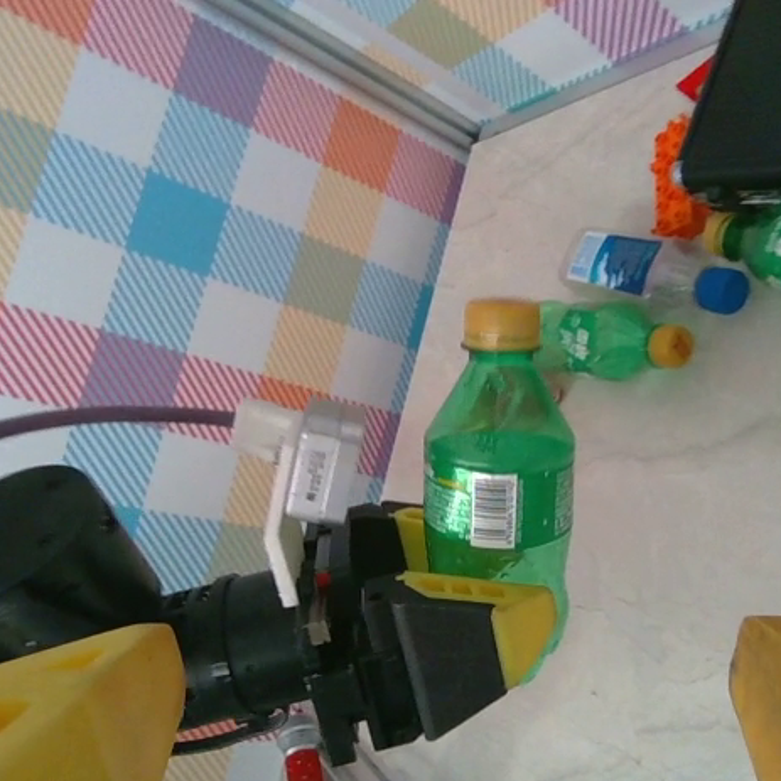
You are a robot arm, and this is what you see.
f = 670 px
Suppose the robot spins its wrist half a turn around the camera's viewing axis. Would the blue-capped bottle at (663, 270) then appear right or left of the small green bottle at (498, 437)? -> left
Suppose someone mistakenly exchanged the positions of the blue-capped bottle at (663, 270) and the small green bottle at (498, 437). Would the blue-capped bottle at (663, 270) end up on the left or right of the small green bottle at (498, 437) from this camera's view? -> left
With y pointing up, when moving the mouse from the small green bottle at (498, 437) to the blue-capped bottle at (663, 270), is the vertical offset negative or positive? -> positive
